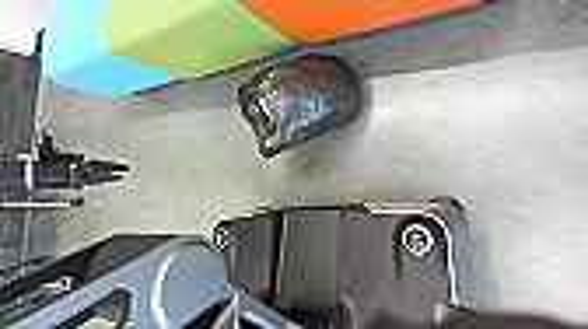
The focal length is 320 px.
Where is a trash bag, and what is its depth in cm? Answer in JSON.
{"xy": [302, 96], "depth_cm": 87.0}
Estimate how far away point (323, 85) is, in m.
0.882
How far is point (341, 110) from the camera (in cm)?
91.8
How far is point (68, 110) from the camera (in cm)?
236.4
